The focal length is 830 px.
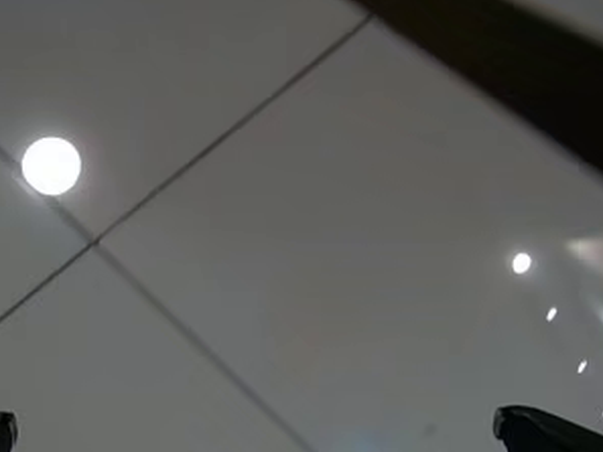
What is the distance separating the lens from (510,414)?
0.391 feet

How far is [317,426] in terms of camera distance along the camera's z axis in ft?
2.816

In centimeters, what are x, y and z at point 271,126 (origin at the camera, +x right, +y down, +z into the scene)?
(-2.7, -8.3, 70.6)

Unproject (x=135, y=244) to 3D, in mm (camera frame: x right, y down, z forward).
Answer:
(-148, 16, 719)

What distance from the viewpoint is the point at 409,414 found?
0.882 meters

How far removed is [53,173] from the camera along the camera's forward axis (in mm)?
680

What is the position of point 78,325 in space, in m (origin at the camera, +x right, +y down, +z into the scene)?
(-0.206, 0.091, 0.737)

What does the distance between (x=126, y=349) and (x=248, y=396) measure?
0.456ft

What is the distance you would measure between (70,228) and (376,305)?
304 mm

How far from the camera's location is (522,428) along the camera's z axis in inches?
4.48

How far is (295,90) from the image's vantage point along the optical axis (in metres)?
0.691

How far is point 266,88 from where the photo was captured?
68.4 cm

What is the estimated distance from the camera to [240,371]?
0.804 m

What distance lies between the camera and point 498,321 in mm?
855
